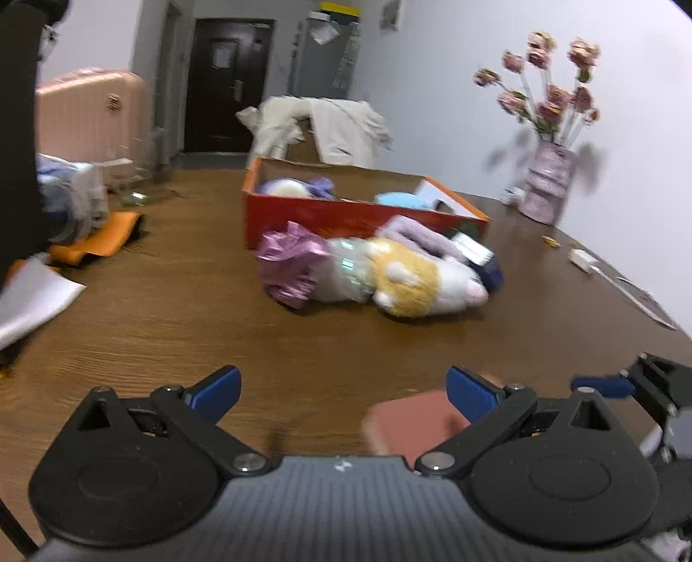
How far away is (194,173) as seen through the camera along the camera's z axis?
63.1 centimetres

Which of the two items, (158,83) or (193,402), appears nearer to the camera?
(193,402)

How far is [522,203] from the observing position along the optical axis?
33.36 inches

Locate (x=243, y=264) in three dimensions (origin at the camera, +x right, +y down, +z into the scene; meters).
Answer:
(-0.112, -0.027, 0.343)

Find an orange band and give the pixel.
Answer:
(104, 236)

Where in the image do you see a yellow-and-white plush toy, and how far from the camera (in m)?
(415,281), 0.279 m

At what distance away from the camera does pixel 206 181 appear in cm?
59.1

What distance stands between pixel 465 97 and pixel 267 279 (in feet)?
4.570

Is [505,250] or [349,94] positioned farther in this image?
[349,94]

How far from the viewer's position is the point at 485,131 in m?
1.107

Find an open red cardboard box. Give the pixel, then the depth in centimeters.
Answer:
(303, 212), 35.7 centimeters

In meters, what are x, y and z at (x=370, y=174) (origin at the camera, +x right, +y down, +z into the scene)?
(0.047, -0.212, 0.569)

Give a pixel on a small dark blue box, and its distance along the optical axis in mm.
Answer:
(487,264), 341 mm

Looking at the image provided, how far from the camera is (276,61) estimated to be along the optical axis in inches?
143.72

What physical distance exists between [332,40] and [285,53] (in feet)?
5.705

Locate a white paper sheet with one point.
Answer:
(30, 298)

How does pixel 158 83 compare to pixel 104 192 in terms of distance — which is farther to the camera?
pixel 158 83

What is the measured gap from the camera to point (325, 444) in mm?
183

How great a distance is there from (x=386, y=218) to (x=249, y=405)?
26.9 centimetres

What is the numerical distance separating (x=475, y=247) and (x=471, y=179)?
3.419ft

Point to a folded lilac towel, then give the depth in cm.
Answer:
[420,236], 34.8 cm

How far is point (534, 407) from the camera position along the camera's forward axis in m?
0.083

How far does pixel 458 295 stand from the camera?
0.982 feet
